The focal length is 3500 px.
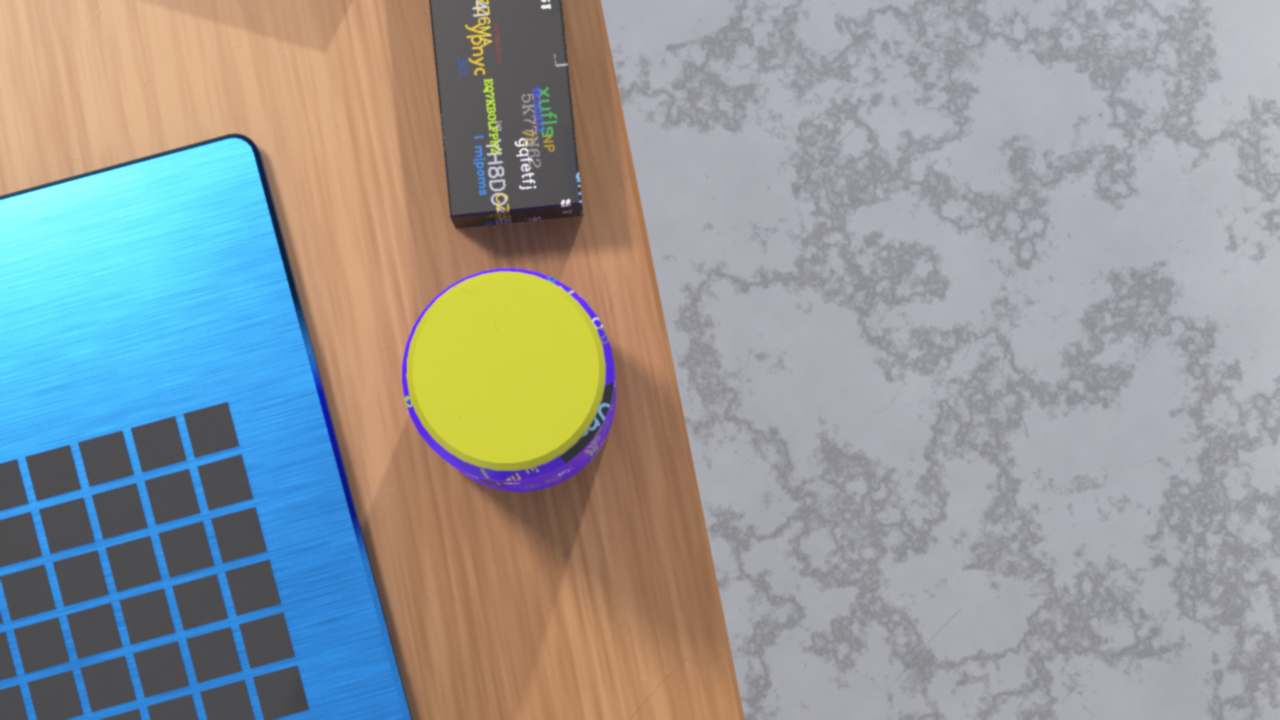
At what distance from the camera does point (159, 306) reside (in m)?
1.226

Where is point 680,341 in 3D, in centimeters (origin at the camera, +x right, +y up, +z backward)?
(2.4, 1.1, -205.6)

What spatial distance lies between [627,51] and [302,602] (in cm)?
89.7

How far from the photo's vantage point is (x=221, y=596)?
3.994 feet

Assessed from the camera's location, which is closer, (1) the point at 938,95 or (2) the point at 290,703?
(2) the point at 290,703

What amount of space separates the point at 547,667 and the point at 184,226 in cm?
20.0

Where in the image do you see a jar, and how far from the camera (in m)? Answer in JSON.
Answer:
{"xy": [510, 379], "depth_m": 1.099}

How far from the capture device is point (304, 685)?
47.89 inches

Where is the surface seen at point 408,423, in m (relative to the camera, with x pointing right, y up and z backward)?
(-0.082, -0.022, -1.235)

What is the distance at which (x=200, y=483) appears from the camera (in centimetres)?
122.1

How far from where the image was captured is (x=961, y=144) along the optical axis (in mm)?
2064

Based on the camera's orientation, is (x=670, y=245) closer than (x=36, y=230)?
No

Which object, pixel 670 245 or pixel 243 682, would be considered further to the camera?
pixel 670 245

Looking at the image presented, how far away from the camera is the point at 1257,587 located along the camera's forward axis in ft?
6.713

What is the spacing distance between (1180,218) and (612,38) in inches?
13.83

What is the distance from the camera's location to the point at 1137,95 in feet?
6.780

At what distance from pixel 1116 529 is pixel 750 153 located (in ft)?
1.010

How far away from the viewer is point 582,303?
1120 millimetres
